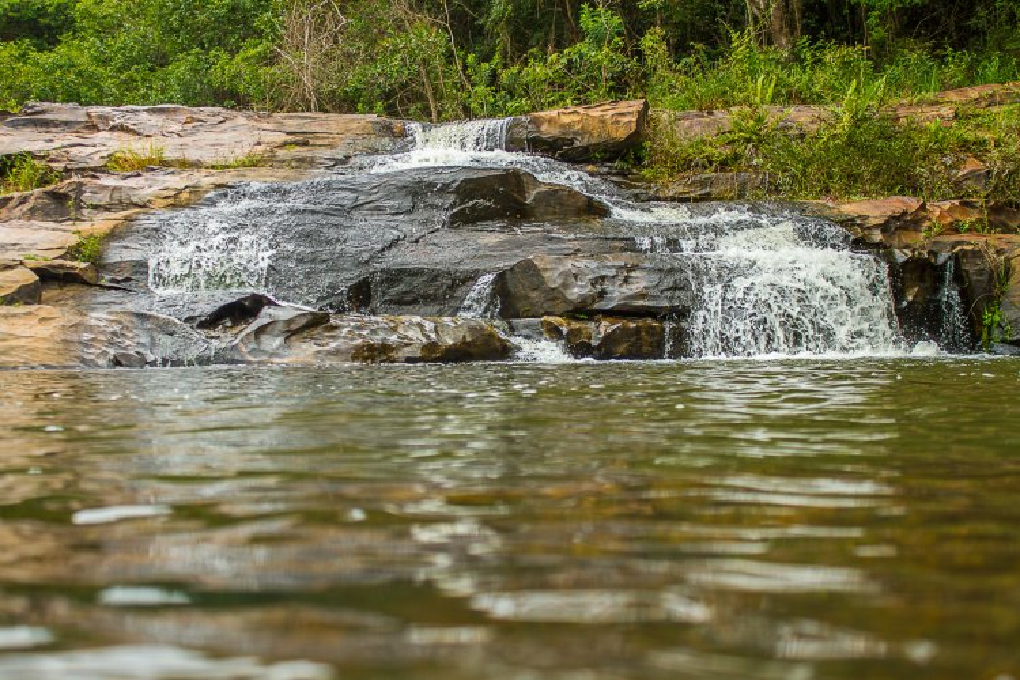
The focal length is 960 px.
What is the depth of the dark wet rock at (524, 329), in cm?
910.2
